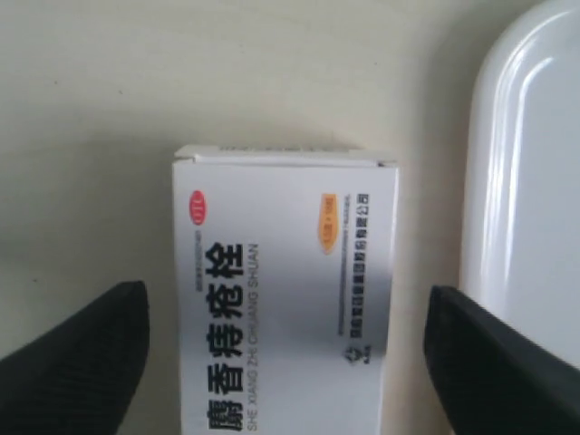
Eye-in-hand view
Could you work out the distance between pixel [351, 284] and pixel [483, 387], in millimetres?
40 millimeters
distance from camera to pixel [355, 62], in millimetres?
138 millimeters
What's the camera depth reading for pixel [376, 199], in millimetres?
115 millimeters
